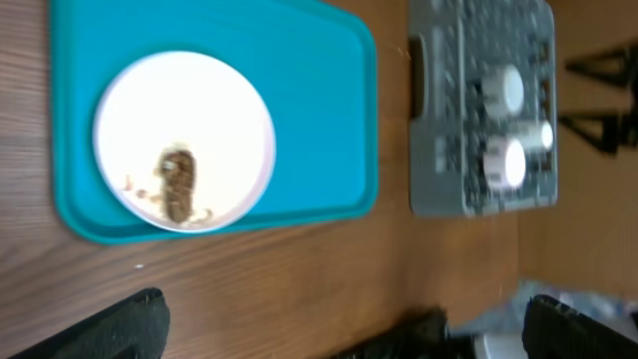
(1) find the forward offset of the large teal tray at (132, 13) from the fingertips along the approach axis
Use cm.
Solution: Approx. 32.5 cm.
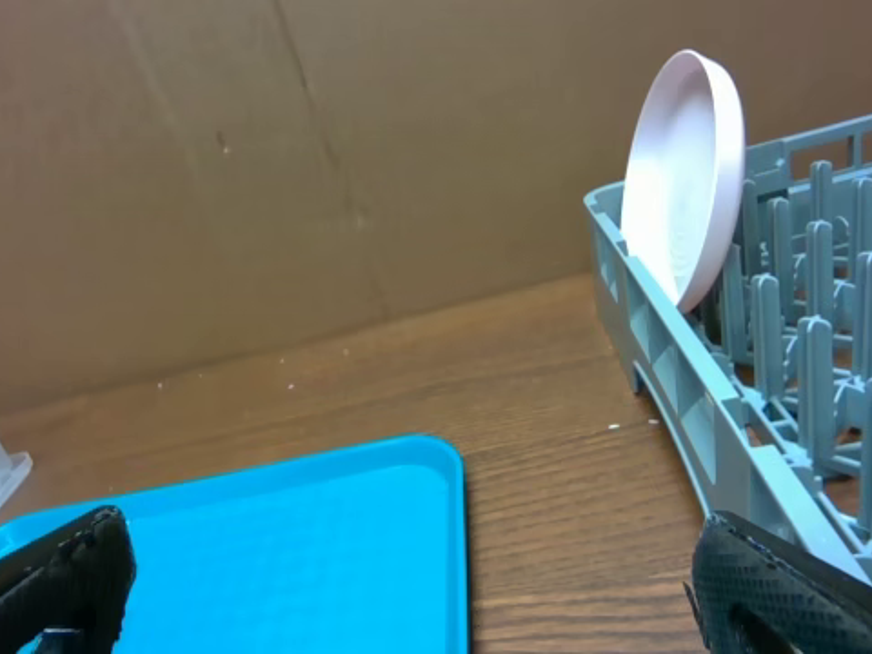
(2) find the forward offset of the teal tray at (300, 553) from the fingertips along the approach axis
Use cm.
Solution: Approx. 20.5 cm.
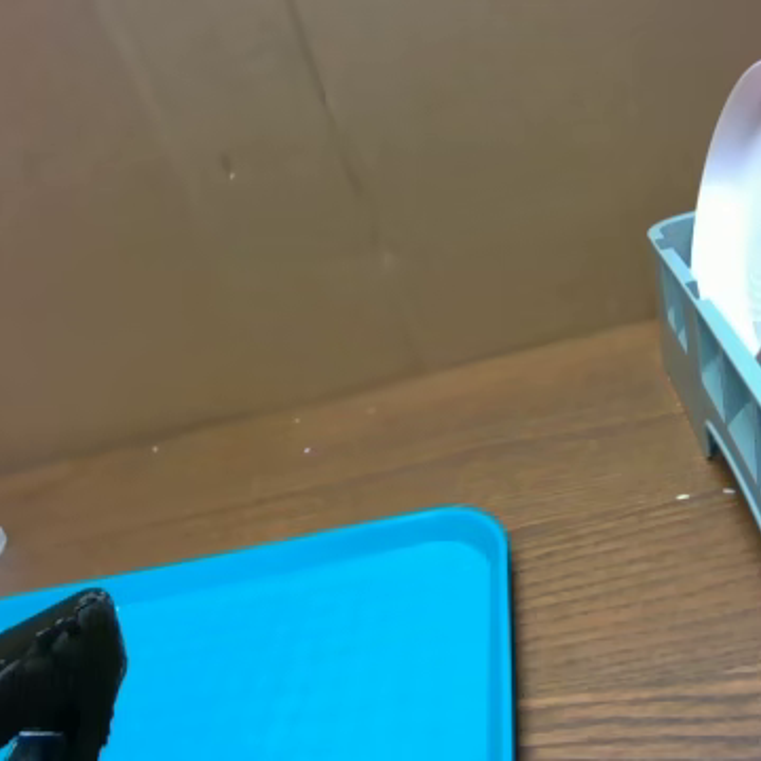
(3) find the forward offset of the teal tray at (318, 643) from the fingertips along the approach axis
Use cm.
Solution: Approx. 20.5 cm.
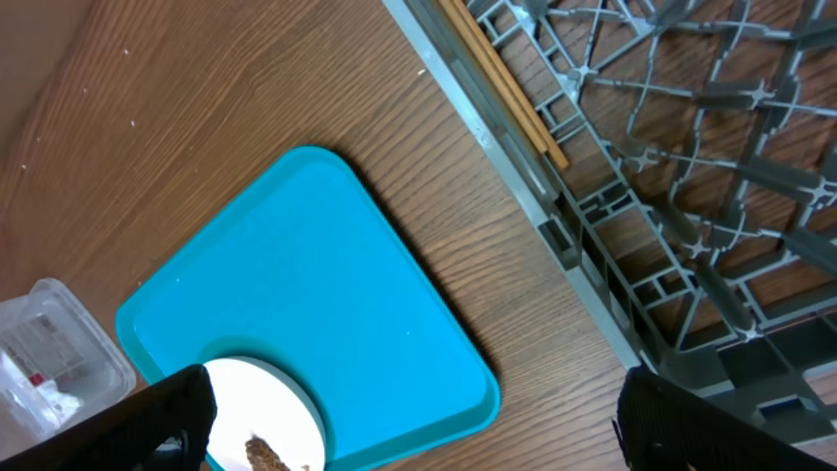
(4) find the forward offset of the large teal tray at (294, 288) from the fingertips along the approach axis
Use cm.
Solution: Approx. 29.3 cm.
